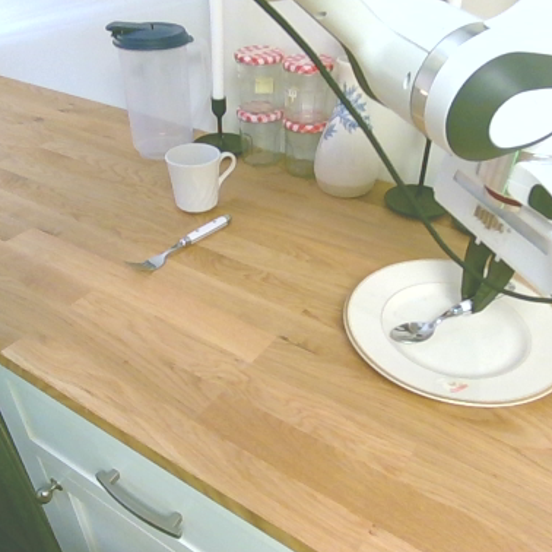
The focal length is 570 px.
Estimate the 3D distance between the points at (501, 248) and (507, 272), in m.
0.040
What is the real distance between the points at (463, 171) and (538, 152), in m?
0.119
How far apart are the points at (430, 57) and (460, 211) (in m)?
0.223
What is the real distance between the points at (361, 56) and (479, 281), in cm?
28.5
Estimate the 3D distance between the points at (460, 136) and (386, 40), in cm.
11.1
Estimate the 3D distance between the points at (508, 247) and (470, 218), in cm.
5.9
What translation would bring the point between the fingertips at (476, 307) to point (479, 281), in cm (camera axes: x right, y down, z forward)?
-0.7, -2.9, -2.8
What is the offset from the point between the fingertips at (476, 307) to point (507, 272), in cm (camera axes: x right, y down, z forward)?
0.9, -3.7, -6.3
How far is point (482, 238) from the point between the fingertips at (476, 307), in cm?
9.4
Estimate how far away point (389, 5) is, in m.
0.457
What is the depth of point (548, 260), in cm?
51.9
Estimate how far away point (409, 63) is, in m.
0.445
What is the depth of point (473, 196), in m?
0.590
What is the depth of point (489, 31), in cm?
40.8
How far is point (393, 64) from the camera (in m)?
0.460
